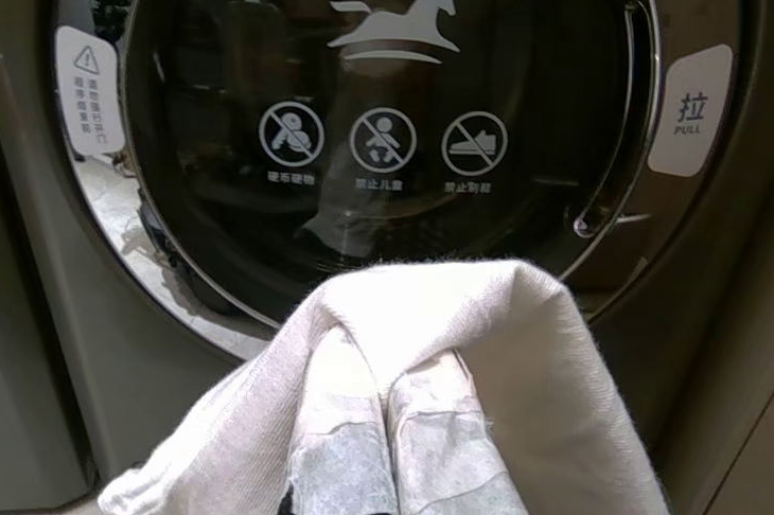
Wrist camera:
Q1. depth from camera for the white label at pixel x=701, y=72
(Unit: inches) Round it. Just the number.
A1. 20

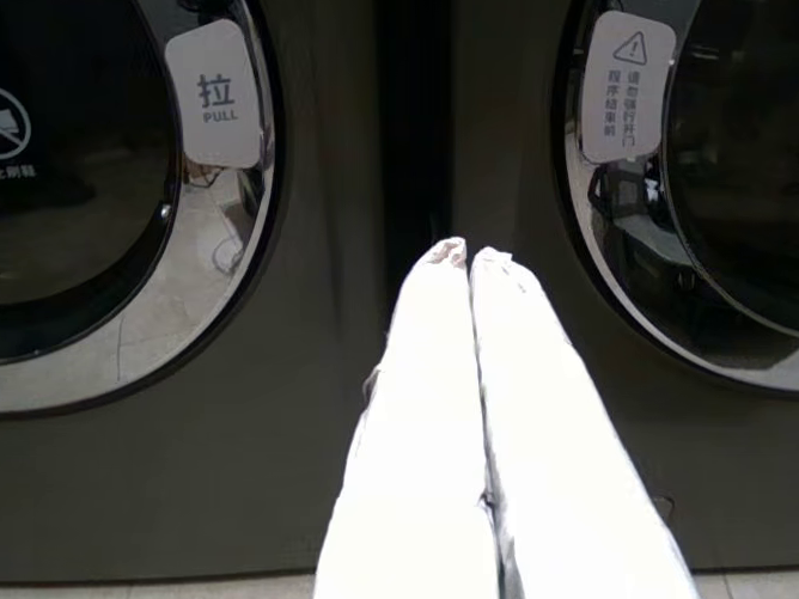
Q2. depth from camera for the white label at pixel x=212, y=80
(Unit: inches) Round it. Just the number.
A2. 20

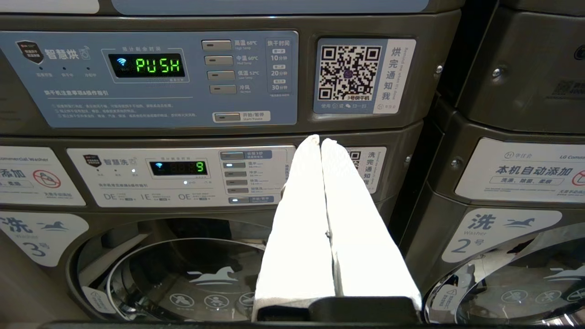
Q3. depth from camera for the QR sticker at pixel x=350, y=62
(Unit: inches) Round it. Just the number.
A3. 12

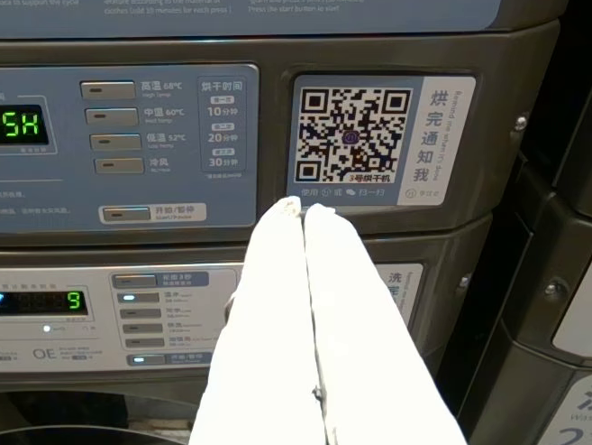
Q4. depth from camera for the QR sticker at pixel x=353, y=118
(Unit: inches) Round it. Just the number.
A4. 13

